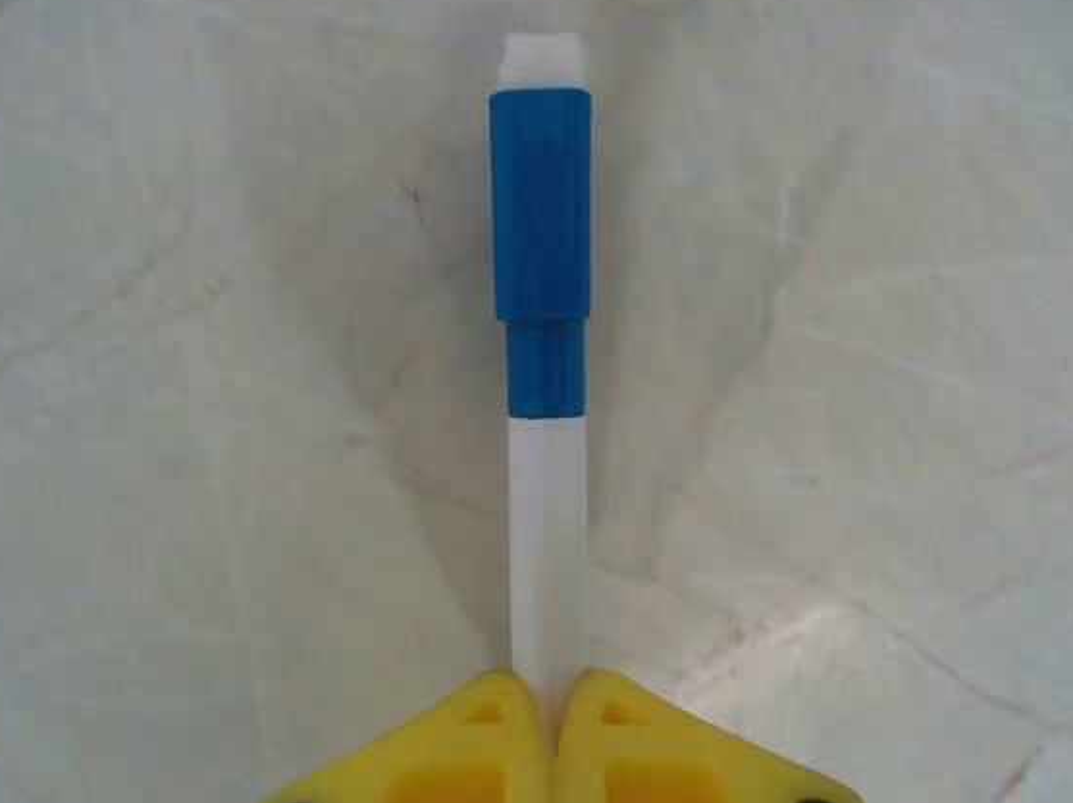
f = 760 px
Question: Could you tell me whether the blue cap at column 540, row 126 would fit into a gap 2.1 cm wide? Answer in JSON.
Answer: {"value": true}

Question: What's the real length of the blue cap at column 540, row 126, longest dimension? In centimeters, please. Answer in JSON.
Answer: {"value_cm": 3.5}

